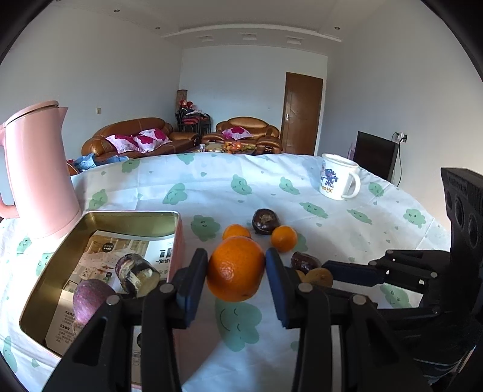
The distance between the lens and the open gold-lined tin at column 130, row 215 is 21.7 cm.
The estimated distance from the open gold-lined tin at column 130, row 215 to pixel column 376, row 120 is 260.7 cm.
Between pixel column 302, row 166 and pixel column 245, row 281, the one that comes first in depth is pixel column 245, row 281.
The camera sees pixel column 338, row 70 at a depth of 250.3 cm.
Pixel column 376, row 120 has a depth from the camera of 162.3 cm.
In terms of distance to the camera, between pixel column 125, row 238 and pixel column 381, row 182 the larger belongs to pixel column 381, row 182.
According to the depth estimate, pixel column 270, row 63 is 324.9 cm from the camera.
